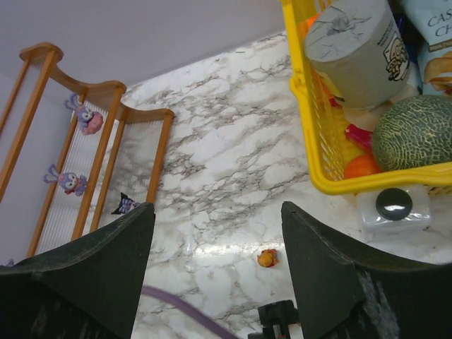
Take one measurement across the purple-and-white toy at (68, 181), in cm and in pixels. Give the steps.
True size ≈ 7.3 cm
Edges: (47, 173), (84, 188)
Size in the image = √((84 − 47)² + (188 − 173)²) = 40 px
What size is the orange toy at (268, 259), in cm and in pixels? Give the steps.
True size ≈ 3.0 cm
Edges: (268, 249), (268, 267)
Size in the image = 267 − 249 = 18 px
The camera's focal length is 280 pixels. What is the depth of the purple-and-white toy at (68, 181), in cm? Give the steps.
Distance = focal length × true size / size in the image = 280 × 7.3 / 40 = 51.1 cm
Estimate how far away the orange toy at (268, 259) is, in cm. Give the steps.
Distance = focal length × true size / size in the image = 280 × 3.0 / 18 = 46.7 cm
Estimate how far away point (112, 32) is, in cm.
69.8
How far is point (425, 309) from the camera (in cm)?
4.4
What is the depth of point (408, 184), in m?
0.256
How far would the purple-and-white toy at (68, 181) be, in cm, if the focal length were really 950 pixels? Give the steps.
Distance = focal length × true size / size in the image = 950 × 7.3 / 40 = 173.4 cm
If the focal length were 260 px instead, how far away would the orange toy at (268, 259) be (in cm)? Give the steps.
Distance = focal length × true size / size in the image = 260 × 3.0 / 18 = 43.3 cm
